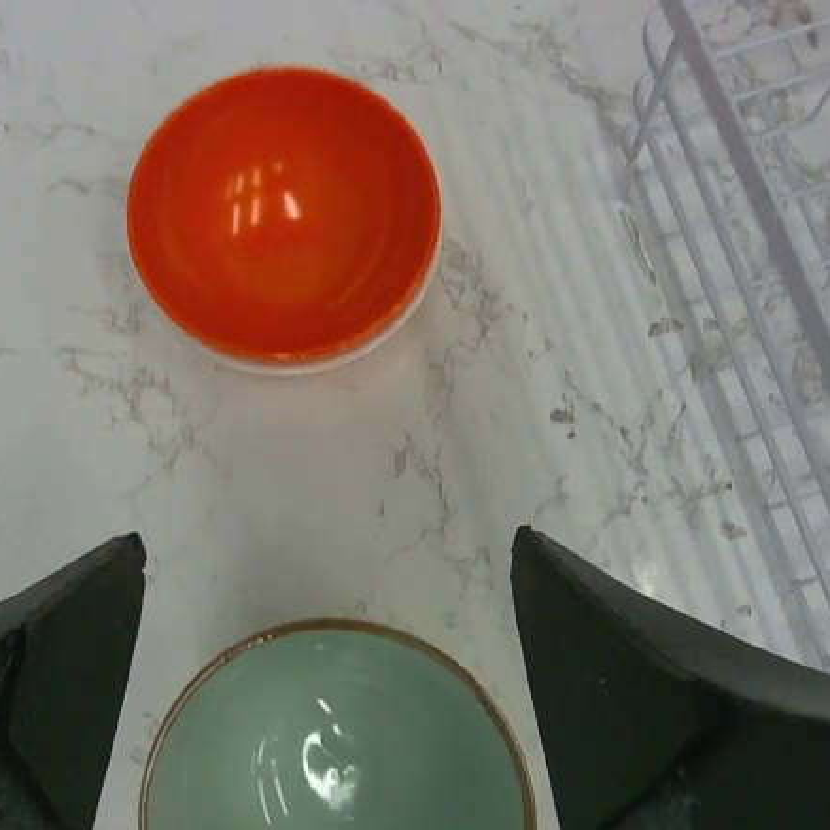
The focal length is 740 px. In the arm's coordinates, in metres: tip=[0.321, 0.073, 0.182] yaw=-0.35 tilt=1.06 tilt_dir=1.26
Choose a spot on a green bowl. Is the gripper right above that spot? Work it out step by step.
Green bowl: at (333, 766)
Spot straight below the gripper: (362, 571)
Gap right in the picture ≈ -0.009 m
Gap up in the picture ≈ -0.067 m
Picture right, in the arm's axes = (cos(yaw), sin(yaw)) = (cos(-0.35), sin(-0.35)) = (0.939, -0.343)
Picture up, in the arm's axes = (-sin(yaw), cos(yaw)) = (0.343, 0.939)
Move = gap right · picture right + gap up · picture up = -0.009 · (0.939, -0.343) + (-0.067) · (0.343, 0.939) = (-0.031, -0.060) m
Goal = tip + move = (0.321, 0.073) + (-0.031, -0.060) = (0.290, 0.013) m
Length of the move = √((-0.031)² + (-0.060)²) = 0.068 m
Lined up (within 0.02 m)? 0.068 ≥ 0.02, so no
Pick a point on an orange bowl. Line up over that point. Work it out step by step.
Orange bowl: at (282, 207)
Spot straight below the gripper: (362, 571)
Gap right in the picture ≈ -0.028 m
Gap up in the picture ≈ 0.142 m
Picture right, in the arm's axes = (cos(yaw), sin(yaw)) = (cos(-0.35), sin(-0.35)) = (0.939, -0.343)
Picture up, in the arm's axes = (-sin(yaw), cos(yaw)) = (0.343, 0.939)
Move = gap right · picture right + gap up · picture up = -0.028 · (0.939, -0.343) + 0.142 · (0.343, 0.939) = (0.022, 0.143) m
Goal = tip + move = (0.321, 0.073) + (0.022, 0.143) = (0.343, 0.216) m
Length of the move = √(0.022² + 0.143²) = 0.145 m
Already lined up (within 0.02 m)? 0.145 ≥ 0.02, so no
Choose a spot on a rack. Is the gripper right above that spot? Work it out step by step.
Rack: at (779, 146)
Spot straight below the gripper: (362, 571)
Gap right in the picture ≈ 0.193 m
Gap up in the picture ≈ 0.190 m
Picture right, in the arm's axes = (cos(yaw), sin(yaw)) = (cos(-0.35), sin(-0.35)) = (0.939, -0.343)
Picture up, in the arm's axes = (-sin(yaw), cos(yaw)) = (0.343, 0.939)
Move = gap right · picture right + gap up · picture up = 0.193 · (0.939, -0.343) + 0.190 · (0.343, 0.939) = (0.246, 0.112) m
Goal = tip + move = (0.321, 0.073) + (0.246, 0.112) = (0.567, 0.185) m
Length of the move = √(0.246² + 0.112²) = 0.270 m
Lined up (within 0.02 m)? 0.270 ≥ 0.02, so no
